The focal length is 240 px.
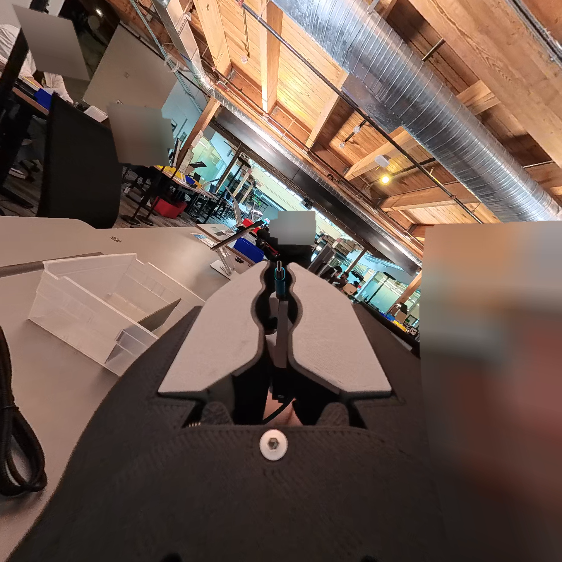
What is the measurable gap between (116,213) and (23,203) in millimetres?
1474

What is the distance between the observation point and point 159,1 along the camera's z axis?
131.44 inches

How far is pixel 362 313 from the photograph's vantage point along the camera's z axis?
3.57 inches

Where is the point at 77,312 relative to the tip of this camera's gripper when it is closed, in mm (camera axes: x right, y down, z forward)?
(-302, 56, 205)

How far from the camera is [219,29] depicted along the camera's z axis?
4308 millimetres

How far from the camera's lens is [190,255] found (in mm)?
1228

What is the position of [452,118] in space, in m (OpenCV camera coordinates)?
(1.488, -1.412, 2.047)

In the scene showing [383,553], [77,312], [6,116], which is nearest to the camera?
[383,553]

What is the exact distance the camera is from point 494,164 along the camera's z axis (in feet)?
7.127

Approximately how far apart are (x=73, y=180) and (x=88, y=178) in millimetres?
85

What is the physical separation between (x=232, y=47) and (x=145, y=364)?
6.690 m

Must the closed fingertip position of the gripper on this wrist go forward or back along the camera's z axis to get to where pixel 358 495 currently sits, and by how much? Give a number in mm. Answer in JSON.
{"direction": "back", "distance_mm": 101}

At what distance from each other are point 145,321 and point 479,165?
2.991m

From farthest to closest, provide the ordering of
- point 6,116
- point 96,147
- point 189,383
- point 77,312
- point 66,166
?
point 6,116
point 96,147
point 66,166
point 77,312
point 189,383

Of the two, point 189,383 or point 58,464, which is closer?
point 189,383

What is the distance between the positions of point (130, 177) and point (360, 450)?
577.7 cm

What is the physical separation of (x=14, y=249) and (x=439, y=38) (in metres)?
3.661

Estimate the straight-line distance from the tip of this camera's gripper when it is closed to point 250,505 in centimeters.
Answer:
11.3

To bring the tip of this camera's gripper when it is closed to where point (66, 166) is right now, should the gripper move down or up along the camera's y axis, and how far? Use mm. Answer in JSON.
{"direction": "up", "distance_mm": 368}

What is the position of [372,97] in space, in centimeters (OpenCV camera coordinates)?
(88.1, -175.8, 226.4)

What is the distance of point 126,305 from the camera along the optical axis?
533mm

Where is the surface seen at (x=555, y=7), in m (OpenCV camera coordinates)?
(1.827, -1.826, 1.572)

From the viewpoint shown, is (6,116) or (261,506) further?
(6,116)

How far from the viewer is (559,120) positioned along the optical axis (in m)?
1.743

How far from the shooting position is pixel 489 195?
2421mm

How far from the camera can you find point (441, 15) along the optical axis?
1.635 meters

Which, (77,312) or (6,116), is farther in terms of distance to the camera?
(6,116)
